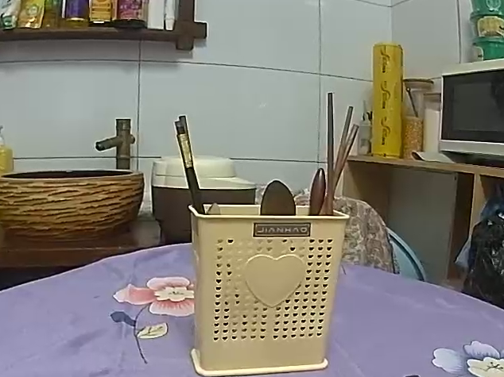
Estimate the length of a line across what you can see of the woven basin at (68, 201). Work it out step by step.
Physical size ≈ 14.7 cm
Opposite edges: (66, 171), (68, 238)
Size in the image = √((68 - 66)² + (238 - 171)²) = 67 px
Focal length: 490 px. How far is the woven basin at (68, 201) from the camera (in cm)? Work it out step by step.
Distance = focal length · physical size / size in the image = 490 · 14.7 / 67 = 107.5 cm
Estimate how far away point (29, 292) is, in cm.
66.6
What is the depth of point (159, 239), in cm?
107.5
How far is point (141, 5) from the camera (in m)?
1.254
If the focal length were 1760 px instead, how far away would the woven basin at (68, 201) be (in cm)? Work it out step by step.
Distance = focal length · physical size / size in the image = 1760 · 14.7 / 67 = 386.1 cm
